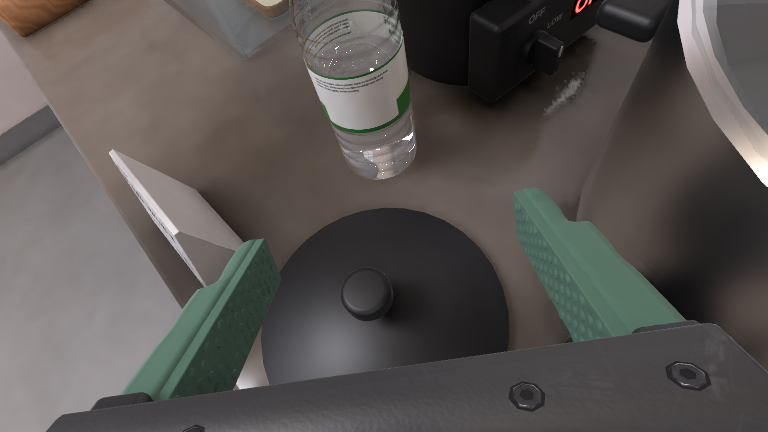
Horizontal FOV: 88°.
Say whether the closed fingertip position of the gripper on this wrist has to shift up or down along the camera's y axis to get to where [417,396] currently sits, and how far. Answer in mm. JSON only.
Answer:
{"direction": "down", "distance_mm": 18}

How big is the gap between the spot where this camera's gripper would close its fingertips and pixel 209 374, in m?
0.076

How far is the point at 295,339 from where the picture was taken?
263mm

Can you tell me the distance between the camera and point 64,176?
5.330 feet

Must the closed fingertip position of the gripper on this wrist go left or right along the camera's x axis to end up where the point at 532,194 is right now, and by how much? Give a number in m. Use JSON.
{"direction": "right", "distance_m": 0.048}

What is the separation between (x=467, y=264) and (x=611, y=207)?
0.100 metres

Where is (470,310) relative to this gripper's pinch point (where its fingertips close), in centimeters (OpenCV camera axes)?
(5.3, 5.2, 10.3)

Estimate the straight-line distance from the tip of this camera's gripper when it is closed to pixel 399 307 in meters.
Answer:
0.113

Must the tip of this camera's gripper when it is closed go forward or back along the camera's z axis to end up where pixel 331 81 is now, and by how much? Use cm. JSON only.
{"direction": "forward", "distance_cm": 9.0}

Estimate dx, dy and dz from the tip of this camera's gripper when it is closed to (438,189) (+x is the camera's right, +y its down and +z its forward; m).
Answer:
(0.041, -0.030, 0.168)

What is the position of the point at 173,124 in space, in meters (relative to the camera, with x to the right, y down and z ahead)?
(-0.217, -0.094, 0.412)

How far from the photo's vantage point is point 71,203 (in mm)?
1543

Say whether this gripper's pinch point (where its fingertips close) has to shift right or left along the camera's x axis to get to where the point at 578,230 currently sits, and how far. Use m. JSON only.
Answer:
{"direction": "right", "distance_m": 0.051}

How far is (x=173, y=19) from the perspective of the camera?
20.14 inches

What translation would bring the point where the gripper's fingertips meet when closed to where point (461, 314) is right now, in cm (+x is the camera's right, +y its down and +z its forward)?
(4.7, 5.4, 10.0)

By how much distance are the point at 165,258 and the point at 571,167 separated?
1.101 ft

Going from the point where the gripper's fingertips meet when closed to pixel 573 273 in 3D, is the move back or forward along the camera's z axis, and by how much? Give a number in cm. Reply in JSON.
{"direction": "back", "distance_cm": 5.7}

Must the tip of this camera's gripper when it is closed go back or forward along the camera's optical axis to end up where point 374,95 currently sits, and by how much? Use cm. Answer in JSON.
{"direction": "forward", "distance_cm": 9.9}

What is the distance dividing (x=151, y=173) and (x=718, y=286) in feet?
1.128

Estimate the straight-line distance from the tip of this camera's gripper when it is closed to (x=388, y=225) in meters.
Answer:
0.145
